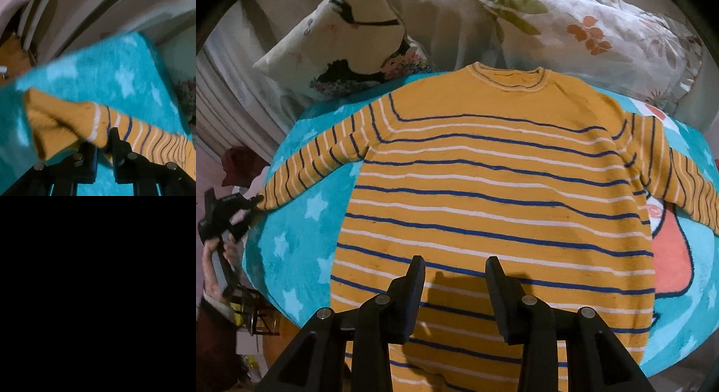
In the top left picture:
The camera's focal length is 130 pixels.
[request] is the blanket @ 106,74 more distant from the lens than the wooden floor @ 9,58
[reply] no
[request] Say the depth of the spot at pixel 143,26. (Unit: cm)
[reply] 27.1 centimetres
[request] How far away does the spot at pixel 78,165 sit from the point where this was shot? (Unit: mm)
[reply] 70 millimetres
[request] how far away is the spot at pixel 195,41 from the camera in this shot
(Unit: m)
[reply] 0.195 metres
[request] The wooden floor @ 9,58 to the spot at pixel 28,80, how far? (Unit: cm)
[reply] 82.0 centimetres
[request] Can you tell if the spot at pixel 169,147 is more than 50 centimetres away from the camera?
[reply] no
